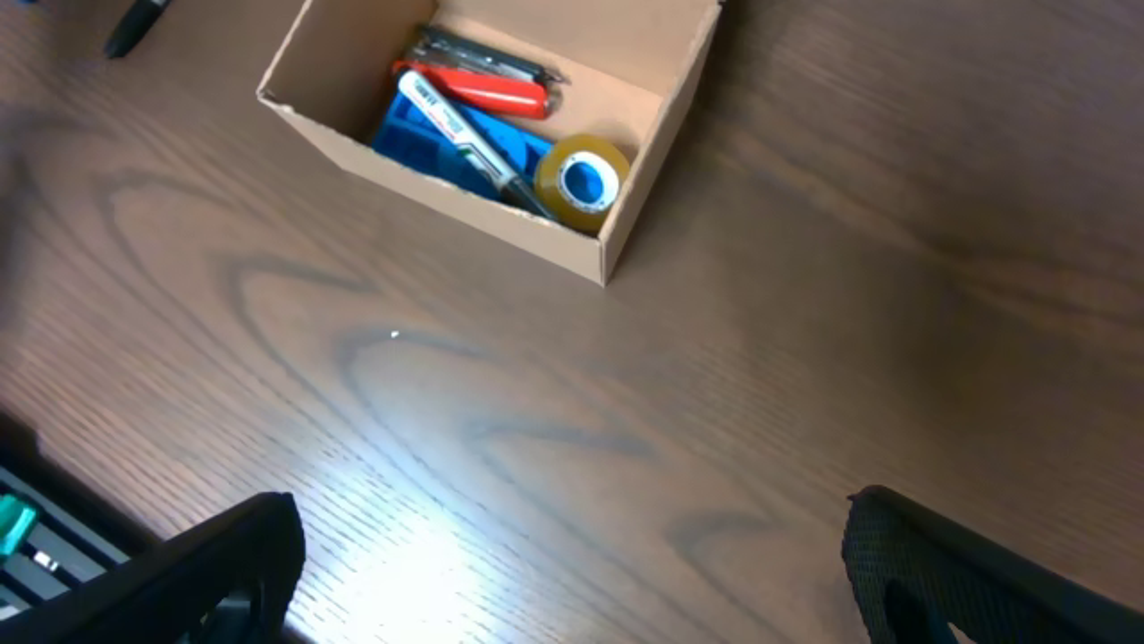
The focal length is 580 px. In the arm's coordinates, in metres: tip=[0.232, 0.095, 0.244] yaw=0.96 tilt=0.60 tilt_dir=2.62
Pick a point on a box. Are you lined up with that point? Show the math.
Box: at (621, 45)
Going straight down, the gripper lands at: (593, 450)
Gap right in the image ≈ 0.017 m
Gap up in the image ≈ 0.237 m
Image right, in the arm's axes = (cos(yaw), sin(yaw)) = (cos(0.96), sin(0.96)) = (0.574, 0.819)
Image up, in the arm's axes = (-sin(yaw), cos(yaw)) = (-0.819, 0.574)
Move = gap right × image right + gap up × image up = 0.017 × (0.574, 0.819) + 0.237 × (-0.819, 0.574) = (-0.184, 0.150) m
Goal = tip + move = (0.232, 0.095) + (-0.184, 0.150) = (0.048, 0.245) m
Length of the move = √((-0.184)² + 0.150²) = 0.237 m
Lined up (within 0.02 m)? 0.237 ≥ 0.02, so no
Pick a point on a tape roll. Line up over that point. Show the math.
Tape roll: at (581, 170)
Going straight down, the gripper lands at: (593, 450)
Gap right in the image ≈ -0.006 m
Gap up in the image ≈ 0.160 m
Image right, in the arm's axes = (cos(yaw), sin(yaw)) = (cos(0.96), sin(0.96)) = (0.574, 0.819)
Image up, in the arm's axes = (-sin(yaw), cos(yaw)) = (-0.819, 0.574)
Move = gap right × image right + gap up × image up = -0.006 × (0.574, 0.819) + 0.160 × (-0.819, 0.574) = (-0.134, 0.087) m
Goal = tip + move = (0.232, 0.095) + (-0.134, 0.087) = (0.098, 0.182) m
Length of the move = √((-0.134)² + 0.087²) = 0.160 m
Lined up to begin with (within 0.02 m)? 0.160 ≥ 0.02, so no
